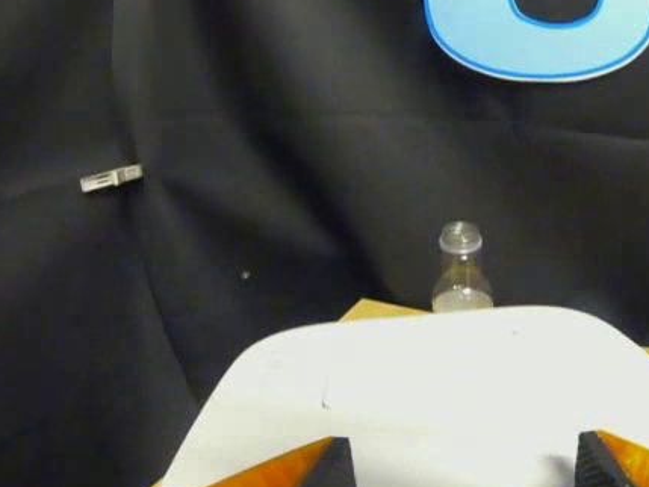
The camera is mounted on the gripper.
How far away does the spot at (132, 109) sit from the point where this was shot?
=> 29.6 inches
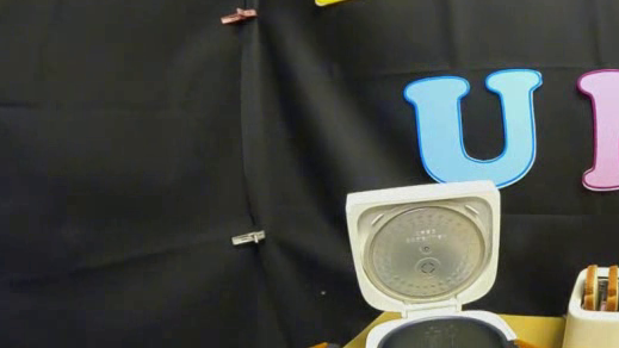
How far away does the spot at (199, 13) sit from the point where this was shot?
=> 39.6 inches
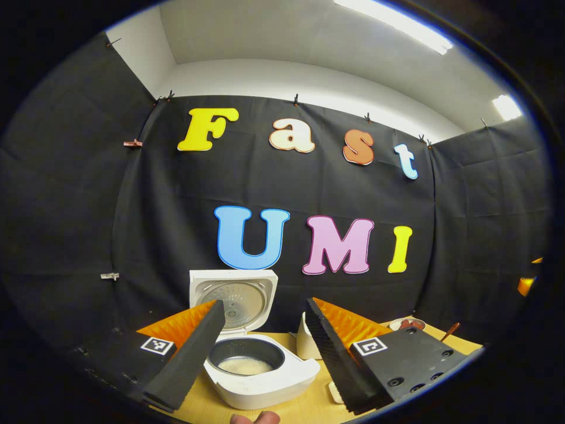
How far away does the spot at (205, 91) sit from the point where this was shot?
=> 35.9 inches
